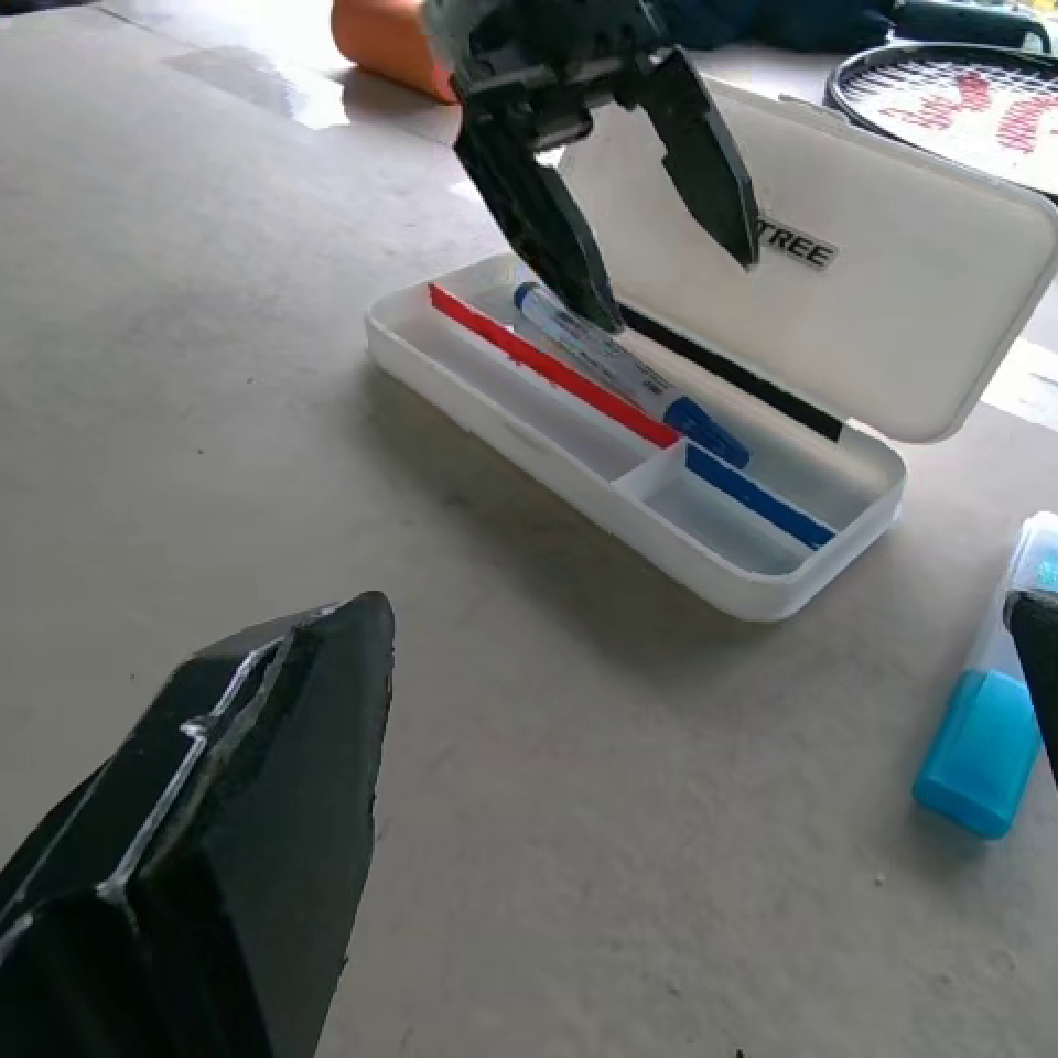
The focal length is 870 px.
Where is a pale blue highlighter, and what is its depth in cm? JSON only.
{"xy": [975, 772], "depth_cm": 20.7}
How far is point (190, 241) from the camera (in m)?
0.38
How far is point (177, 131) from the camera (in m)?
0.47
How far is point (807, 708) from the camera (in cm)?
22.7
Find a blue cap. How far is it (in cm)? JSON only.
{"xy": [686, 417], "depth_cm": 29.6}
